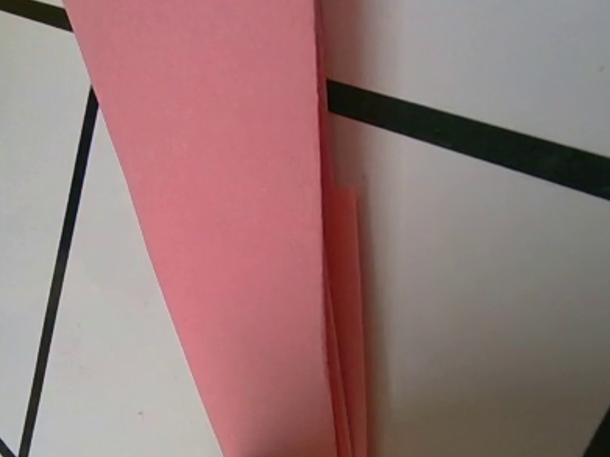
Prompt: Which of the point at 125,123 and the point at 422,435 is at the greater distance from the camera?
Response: point at 125,123

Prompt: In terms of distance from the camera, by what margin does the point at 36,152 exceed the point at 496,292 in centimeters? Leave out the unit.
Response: 5.6

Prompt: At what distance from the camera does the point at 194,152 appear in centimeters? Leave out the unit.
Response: 9.9

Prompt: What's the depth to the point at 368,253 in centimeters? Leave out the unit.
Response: 8.2

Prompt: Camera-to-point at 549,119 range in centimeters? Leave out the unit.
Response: 7.0

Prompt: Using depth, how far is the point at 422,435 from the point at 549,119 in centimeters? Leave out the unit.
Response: 4.0

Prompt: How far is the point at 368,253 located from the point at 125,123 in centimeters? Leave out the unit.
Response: 5.3

